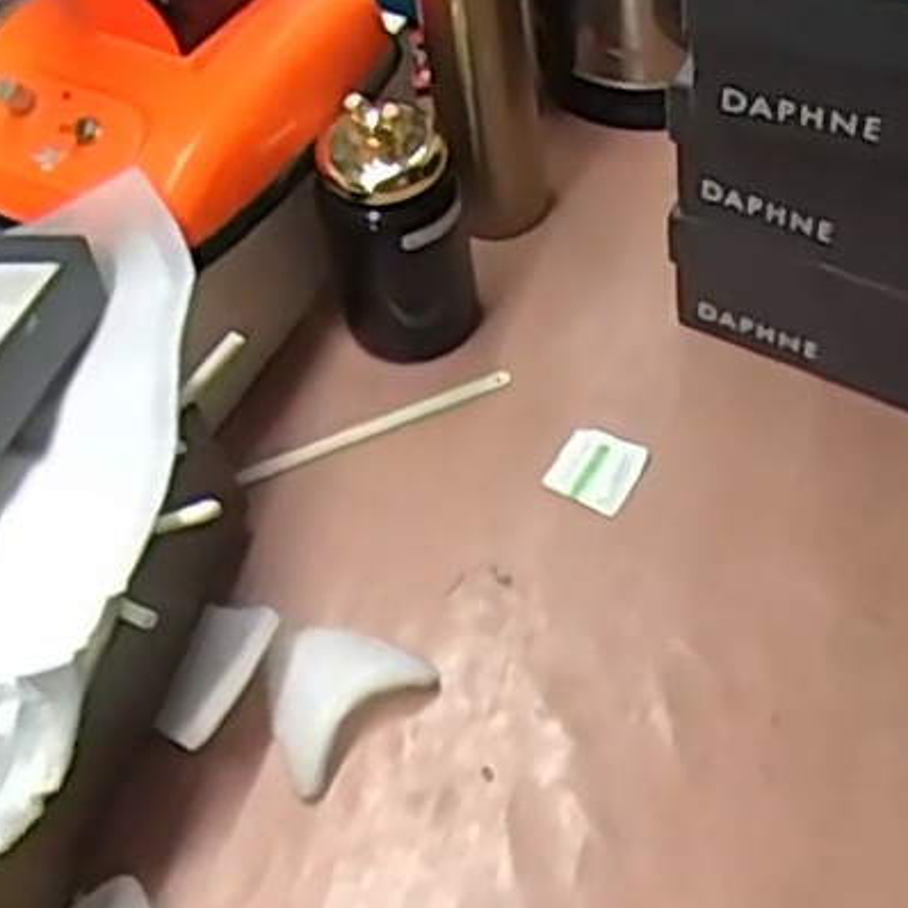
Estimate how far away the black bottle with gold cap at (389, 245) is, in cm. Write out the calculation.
Endpoints: (363, 94), (421, 362)
Real size ≈ 15.1 cm
Apparent size = √((421 - 363)² + (362 - 94)²) = 274 px
Focal length ≈ 1400 px
Depth = focal length × real size / apparent size = 1400 × 15.1 / 274 = 77.2 cm
